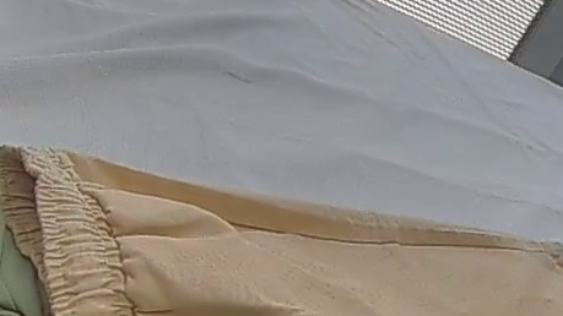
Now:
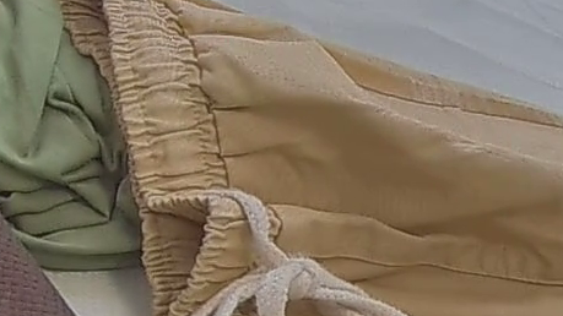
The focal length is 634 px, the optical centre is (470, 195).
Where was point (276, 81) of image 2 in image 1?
[194, 289]
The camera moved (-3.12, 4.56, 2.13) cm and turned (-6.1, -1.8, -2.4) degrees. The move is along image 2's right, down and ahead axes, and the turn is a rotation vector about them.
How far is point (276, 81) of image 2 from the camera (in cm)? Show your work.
Match in image 1: (194, 289)
Lens distortion: too large to triangulate
Depth ≈ 21.0 cm
